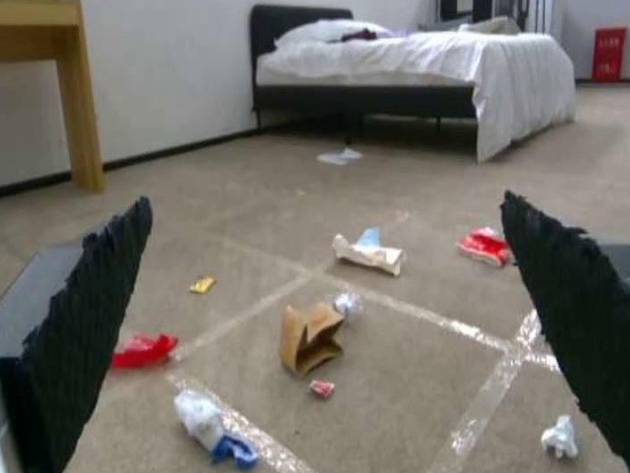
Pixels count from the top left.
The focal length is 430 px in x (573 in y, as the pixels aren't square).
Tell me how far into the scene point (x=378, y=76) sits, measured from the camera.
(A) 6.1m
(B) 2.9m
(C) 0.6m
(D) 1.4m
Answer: (B) 2.9m
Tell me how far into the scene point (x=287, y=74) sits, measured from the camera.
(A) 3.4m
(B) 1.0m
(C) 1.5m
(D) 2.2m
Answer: (A) 3.4m
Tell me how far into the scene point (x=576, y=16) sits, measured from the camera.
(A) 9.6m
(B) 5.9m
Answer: (B) 5.9m
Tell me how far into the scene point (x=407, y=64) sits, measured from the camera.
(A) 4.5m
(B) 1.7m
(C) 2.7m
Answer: (C) 2.7m
